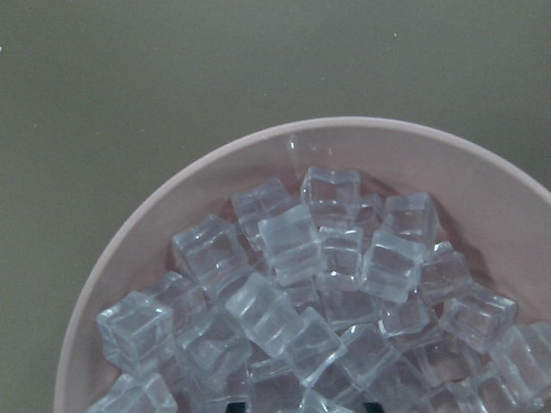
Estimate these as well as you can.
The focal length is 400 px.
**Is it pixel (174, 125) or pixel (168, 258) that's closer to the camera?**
pixel (168, 258)

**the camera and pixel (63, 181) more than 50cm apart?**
no

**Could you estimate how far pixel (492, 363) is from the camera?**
17.3cm

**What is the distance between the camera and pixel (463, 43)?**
24.3cm

